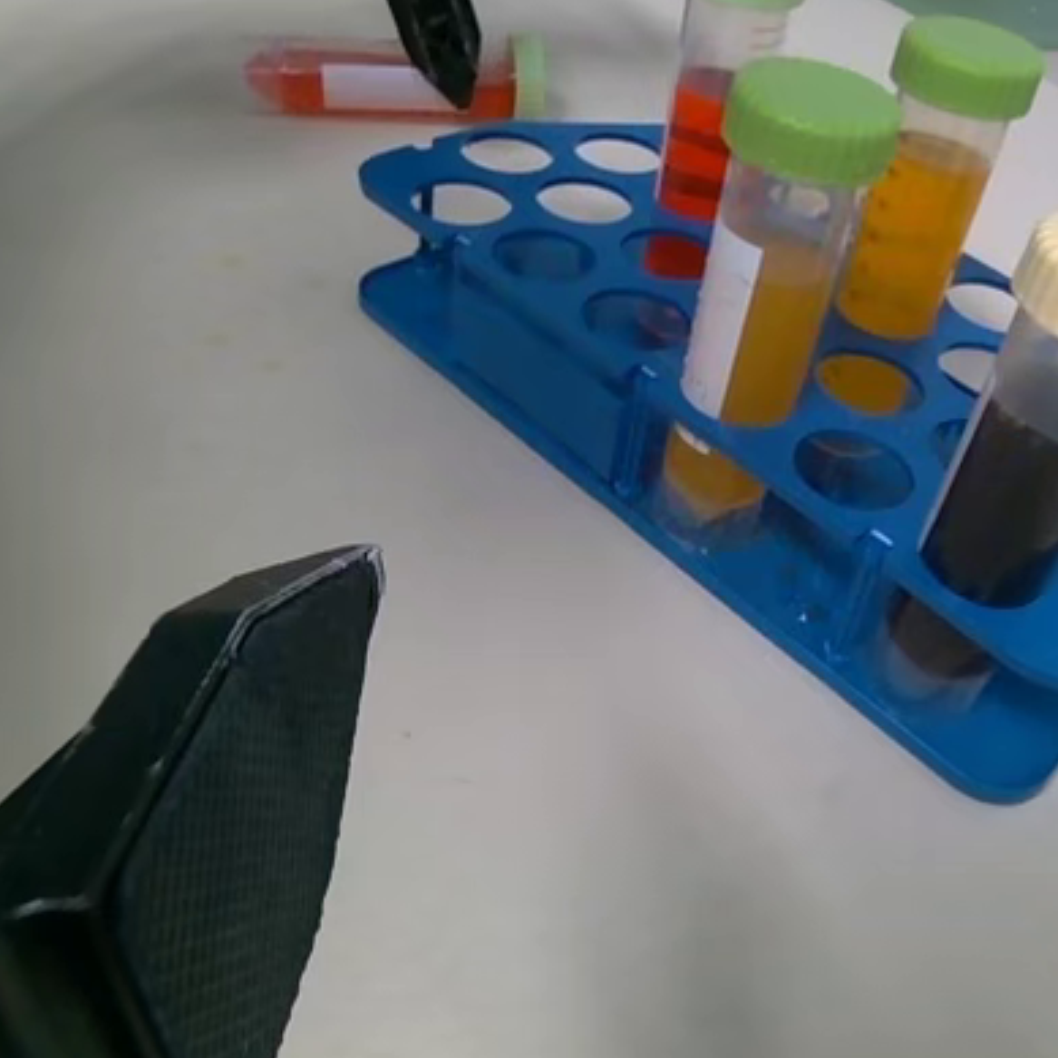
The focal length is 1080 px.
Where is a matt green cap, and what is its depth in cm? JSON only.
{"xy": [809, 121], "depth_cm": 21.1}
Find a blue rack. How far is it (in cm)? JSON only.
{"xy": [542, 311], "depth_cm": 27.4}
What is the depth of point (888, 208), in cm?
28.1
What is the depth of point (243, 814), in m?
0.071
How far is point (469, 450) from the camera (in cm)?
29.7
